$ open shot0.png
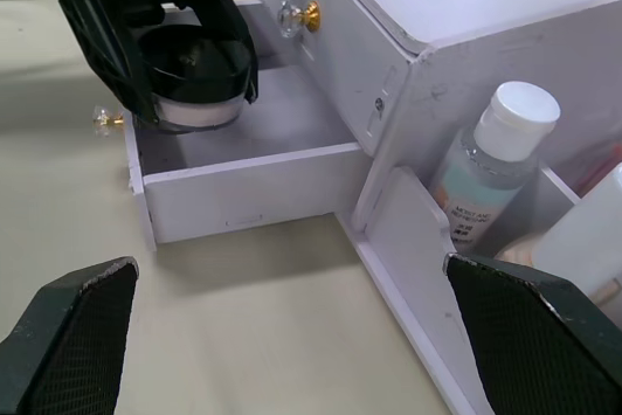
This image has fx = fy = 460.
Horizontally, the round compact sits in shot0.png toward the left.
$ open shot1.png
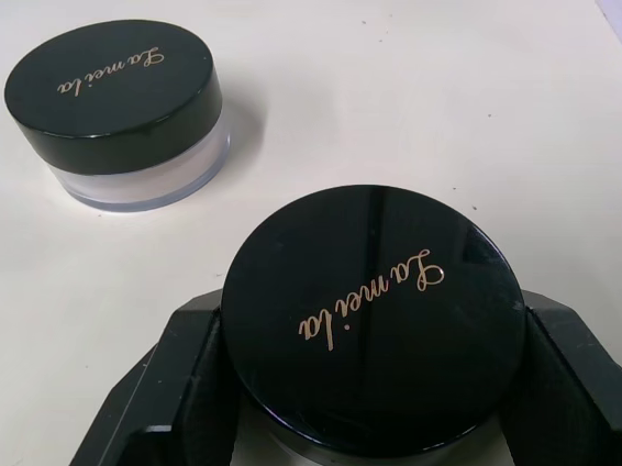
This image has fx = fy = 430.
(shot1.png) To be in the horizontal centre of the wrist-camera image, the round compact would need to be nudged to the right.
